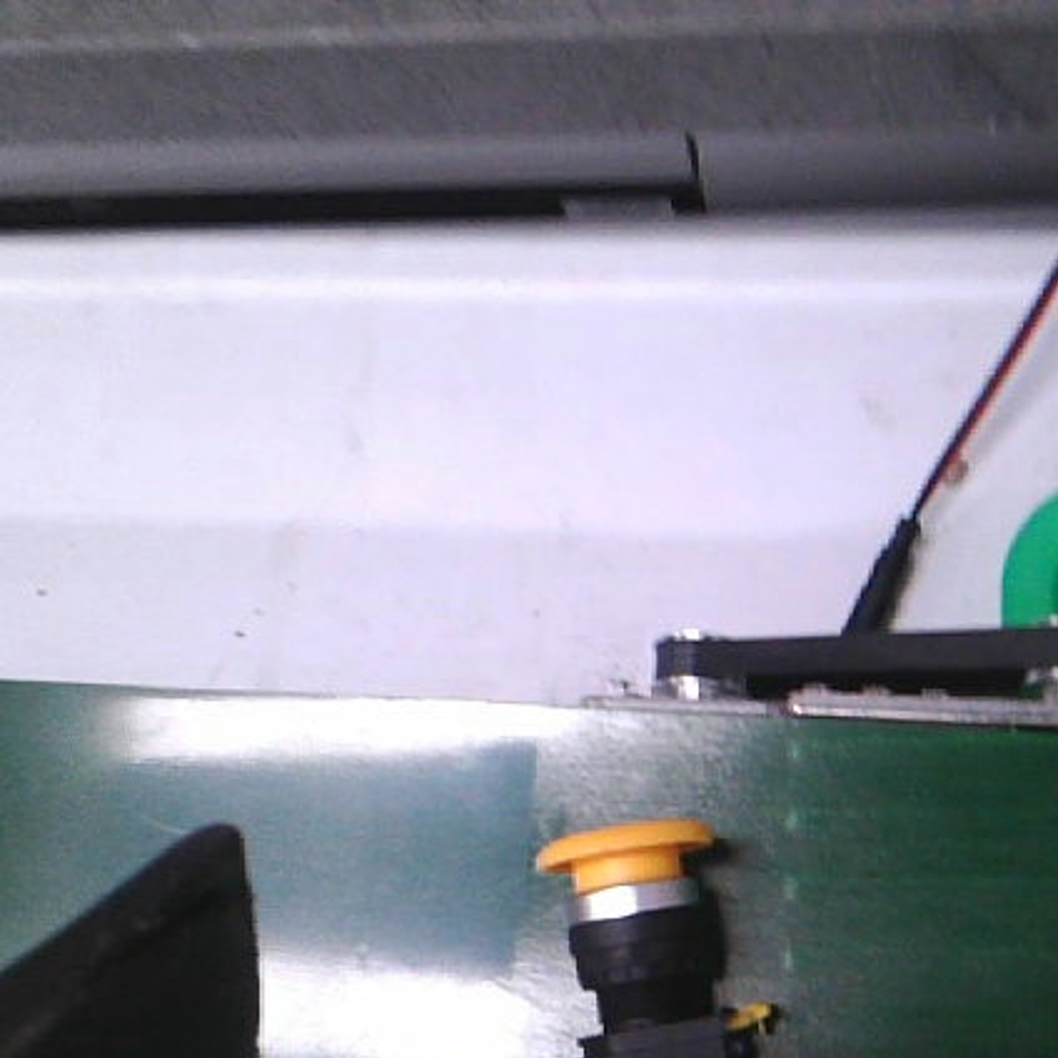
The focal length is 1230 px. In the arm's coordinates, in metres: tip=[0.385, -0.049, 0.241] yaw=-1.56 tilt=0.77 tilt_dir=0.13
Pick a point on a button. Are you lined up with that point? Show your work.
Button: at (640, 986)
Where the gripper would land if lowered straight down: (765, 1014)
Offset right in the picture ≈ -0.025 m
Offset up in the picture ≈ 0.005 m
Picture right, in the arm's axes = (cos(yaw), sin(yaw)) = (cos(-1.56), sin(-1.56)) = (0.011, -1.000)
Picture up, in the arm's axes = (-sin(yaw), cos(yaw)) = (1.000, 0.011)
Move = offset right × picture right + offset up × picture up = -0.025 × (0.011, -1.000) + 0.005 × (1.000, 0.011) = (0.005, 0.025) m
New position = tip + move = (0.385, -0.049) + (0.005, 0.025) = (0.390, -0.024) m
Length of the move = √(0.005² + 0.025²) = 0.025 m
Lined up (within 0.02 m)? 0.025 ≥ 0.02, so no
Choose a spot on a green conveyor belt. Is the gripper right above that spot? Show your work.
Green conveyor belt: at (363, 1001)
Where the gripper would land if lowered straight down: (765, 1014)
Offset right in the picture ≈ -0.090 m
Offset up in the picture ≈ 0.005 m
Picture right, in the arm's axes = (cos(yaw), sin(yaw)) = (cos(-1.56), sin(-1.56)) = (0.011, -1.000)
Picture up, in the arm's axes = (-sin(yaw), cos(yaw)) = (1.000, 0.011)
Move = offset right × picture right + offset up × picture up = -0.090 × (0.011, -1.000) + 0.005 × (1.000, 0.011) = (0.004, 0.090) m
New position = tip + move = (0.385, -0.049) + (0.004, 0.090) = (0.389, 0.041) m
Length of the move = √(0.004² + 0.090²) = 0.090 m
Lined up (within 0.02 m)? 0.090 ≥ 0.02, so no
